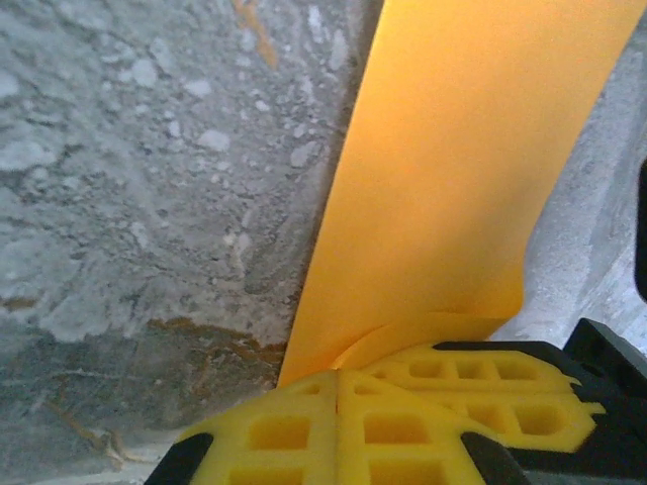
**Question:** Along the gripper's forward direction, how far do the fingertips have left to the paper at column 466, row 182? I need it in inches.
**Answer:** about 1.1 inches

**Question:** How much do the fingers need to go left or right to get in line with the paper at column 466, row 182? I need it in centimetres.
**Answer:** right 3.3 centimetres

